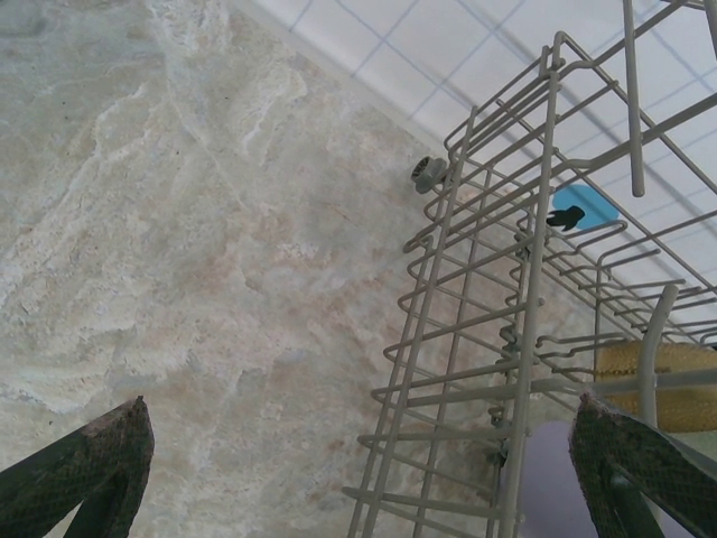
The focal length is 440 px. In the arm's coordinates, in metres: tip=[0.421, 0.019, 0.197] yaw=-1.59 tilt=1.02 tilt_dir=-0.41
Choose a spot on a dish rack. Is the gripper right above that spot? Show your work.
Dish rack: pixel (452, 467)
Spot straight below the gripper: (182, 451)
Gap right in the image ≈ 0.196 m
Gap up in the image ≈ -0.009 m
Image right, in the arm's axes = (cos(yaw), sin(yaw)) = (cos(-1.59), sin(-1.59)) = (-0.019, -1.000)
Image up, in the arm's axes = (-sin(yaw), cos(yaw)) = (1.000, -0.019)
Move = gap right × image right + gap up × image up = 0.196 × (-0.019, -1.000) + (-0.009) × (1.000, -0.019) = (-0.013, -0.196) m
Goal = tip + move = (0.421, 0.019) + (-0.013, -0.196) = (0.408, -0.177) m
Distance to move = √((-0.013)² + (-0.196)²) = 0.196 m
Lined up (within 0.02 m)? 0.196 ≥ 0.02, so no
